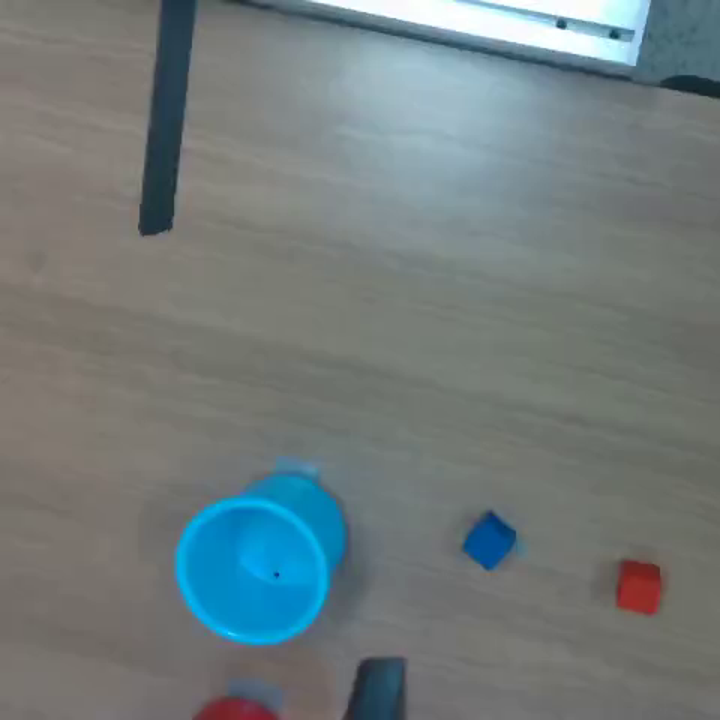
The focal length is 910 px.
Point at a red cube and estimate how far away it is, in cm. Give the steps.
Pixel: (641, 587)
Endpoints: (635, 612), (642, 561)
Size in pixels = sqrt((642 - 635)**2 + (612 - 561)**2) = 51 px
True size ~ 3.4 cm
Depth = focal length * true size / size in pixels = 910 * 3.4 / 51 = 60.7 cm
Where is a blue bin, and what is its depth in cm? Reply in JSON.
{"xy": [258, 558], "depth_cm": 65.3}
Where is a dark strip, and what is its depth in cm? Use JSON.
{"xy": [165, 120], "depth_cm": 60.5}
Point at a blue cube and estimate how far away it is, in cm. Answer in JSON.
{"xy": [488, 540], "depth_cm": 61.0}
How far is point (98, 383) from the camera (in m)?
0.649
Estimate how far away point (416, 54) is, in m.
0.576
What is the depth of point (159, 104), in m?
0.603
